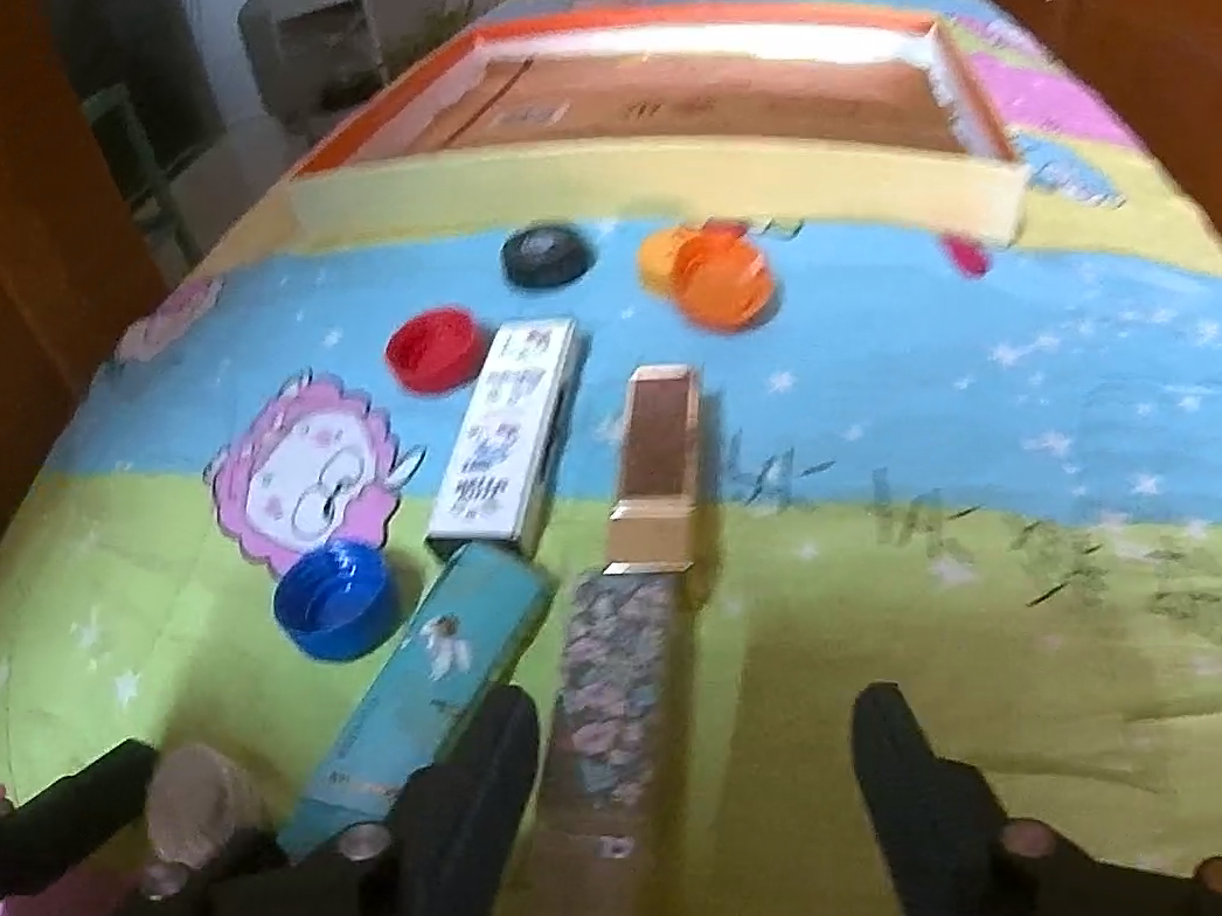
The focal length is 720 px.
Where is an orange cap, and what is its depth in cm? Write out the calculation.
Position in the image: (721, 276)
Opposite edges: (672, 274), (774, 290)
Size in pixels = √((774 − 672)² + (290 − 274)²) = 103 px
Actual size ≈ 3.2 cm
Distance = focal length × actual size ÷ size in pixels = 720 × 3.2 ÷ 103 = 22.4 cm
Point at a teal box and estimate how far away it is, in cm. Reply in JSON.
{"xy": [474, 624], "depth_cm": 14.7}
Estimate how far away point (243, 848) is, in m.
0.110
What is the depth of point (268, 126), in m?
1.990
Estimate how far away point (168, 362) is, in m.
0.233
